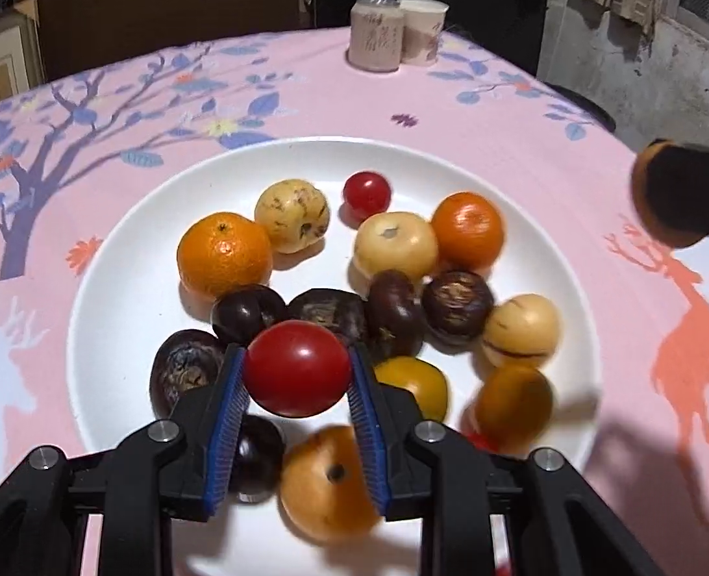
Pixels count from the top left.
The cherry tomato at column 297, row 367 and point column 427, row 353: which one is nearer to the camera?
It's the cherry tomato at column 297, row 367.
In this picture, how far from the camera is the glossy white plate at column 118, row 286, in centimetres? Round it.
The glossy white plate at column 118, row 286 sits about 17 cm away.
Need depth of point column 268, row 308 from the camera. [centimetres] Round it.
Maybe 16 cm.
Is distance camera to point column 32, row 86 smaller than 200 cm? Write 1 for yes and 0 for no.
1
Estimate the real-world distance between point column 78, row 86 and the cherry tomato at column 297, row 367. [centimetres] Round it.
I get 51 cm.
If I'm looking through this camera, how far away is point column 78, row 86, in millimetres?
It's about 374 mm away.
